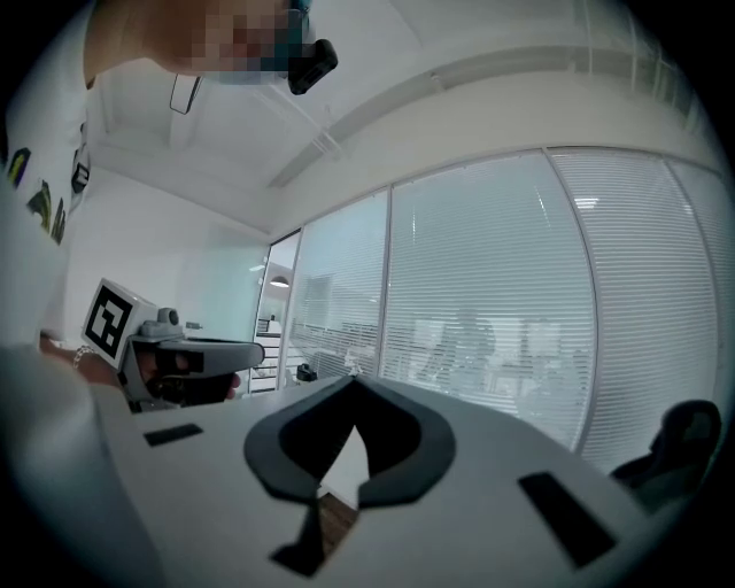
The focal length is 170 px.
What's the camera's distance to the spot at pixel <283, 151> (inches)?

66.2 in

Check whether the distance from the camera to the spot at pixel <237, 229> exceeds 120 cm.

Yes

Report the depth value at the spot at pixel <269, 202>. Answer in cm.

227.3 cm

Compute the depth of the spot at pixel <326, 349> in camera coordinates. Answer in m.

1.229 m

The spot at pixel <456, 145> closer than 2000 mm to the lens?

Yes

